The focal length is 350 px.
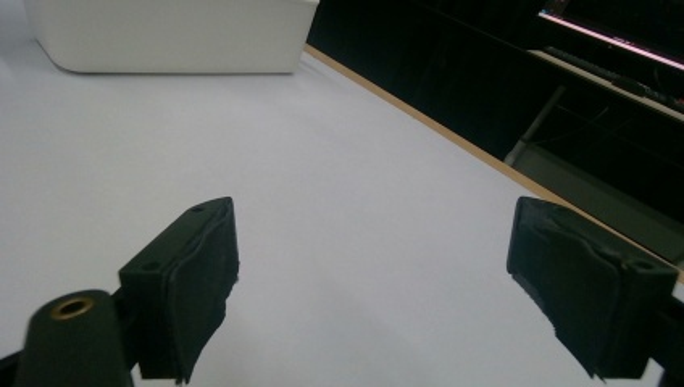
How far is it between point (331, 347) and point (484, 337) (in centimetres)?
10.1

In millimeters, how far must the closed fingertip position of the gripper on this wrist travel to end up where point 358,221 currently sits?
153

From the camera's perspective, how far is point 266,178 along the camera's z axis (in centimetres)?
27.1

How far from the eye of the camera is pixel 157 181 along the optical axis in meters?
0.229

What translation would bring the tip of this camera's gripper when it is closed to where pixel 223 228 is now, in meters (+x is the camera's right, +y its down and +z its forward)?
(-0.038, 0.002, -0.025)

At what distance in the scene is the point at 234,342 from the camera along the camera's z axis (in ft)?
0.533

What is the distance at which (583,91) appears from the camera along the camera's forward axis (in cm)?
100.3

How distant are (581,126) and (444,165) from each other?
160.9 centimetres

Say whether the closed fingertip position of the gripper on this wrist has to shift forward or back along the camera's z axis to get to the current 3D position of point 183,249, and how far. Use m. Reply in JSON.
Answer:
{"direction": "back", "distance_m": 0.042}

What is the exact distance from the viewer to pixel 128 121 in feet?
0.886

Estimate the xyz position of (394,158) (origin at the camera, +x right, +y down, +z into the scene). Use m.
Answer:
(0.056, -0.036, 0.370)

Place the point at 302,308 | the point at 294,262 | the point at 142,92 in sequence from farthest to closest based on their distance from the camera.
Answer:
the point at 142,92, the point at 294,262, the point at 302,308

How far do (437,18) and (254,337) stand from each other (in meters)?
1.241

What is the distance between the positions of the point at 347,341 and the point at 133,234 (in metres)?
0.130

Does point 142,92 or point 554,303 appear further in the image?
point 142,92

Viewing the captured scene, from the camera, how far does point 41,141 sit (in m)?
0.224

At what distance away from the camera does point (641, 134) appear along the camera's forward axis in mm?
1522

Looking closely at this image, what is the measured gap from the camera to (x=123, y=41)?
0.304 metres

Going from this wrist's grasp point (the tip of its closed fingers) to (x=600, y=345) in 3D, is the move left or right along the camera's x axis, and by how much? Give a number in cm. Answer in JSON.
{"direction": "right", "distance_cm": 4.2}

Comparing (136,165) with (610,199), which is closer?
(136,165)

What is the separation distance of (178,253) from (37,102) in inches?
10.88

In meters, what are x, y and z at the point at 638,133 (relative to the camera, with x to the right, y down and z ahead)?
(1.304, -0.265, 1.528)

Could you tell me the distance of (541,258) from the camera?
0.084 metres

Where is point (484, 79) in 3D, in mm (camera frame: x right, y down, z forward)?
(666, -527, 1620)

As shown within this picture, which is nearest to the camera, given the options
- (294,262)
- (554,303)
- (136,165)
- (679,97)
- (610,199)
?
(554,303)

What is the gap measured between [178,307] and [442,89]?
175.8 cm

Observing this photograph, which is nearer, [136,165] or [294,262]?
[294,262]
